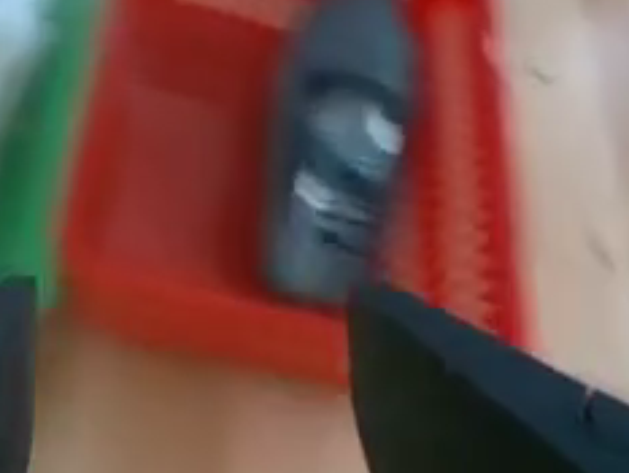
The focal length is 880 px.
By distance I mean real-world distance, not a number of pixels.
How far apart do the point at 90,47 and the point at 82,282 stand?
0.07m

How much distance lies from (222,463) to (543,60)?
213mm

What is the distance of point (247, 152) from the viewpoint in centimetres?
28.8

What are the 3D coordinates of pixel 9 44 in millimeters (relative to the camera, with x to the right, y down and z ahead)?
(-73, -46, 199)

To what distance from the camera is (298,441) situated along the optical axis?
0.812 feet

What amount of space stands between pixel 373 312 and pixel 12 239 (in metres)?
0.12

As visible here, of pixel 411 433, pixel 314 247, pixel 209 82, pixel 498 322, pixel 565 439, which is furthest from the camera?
pixel 209 82

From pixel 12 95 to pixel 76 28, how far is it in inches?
1.06

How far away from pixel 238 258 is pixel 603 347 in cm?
11.9

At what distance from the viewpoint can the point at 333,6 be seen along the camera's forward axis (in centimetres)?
27.7

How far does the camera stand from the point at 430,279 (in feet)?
0.84

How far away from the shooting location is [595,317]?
0.31m

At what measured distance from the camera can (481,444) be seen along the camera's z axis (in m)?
0.08

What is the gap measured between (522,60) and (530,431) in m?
0.30

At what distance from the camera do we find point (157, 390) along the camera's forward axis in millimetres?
239

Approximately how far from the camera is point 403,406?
9.4 cm

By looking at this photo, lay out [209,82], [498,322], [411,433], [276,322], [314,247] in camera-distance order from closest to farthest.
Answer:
1. [411,433]
2. [276,322]
3. [498,322]
4. [314,247]
5. [209,82]

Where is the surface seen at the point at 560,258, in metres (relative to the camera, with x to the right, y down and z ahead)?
(0.078, 0.006, 0.314)

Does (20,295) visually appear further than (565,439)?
Yes

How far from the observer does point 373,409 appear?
0.332 feet

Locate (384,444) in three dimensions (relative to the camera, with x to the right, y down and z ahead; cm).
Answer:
(0.7, 2.2, 9.9)

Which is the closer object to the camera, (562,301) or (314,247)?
(314,247)

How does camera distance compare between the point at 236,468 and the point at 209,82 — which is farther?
the point at 209,82
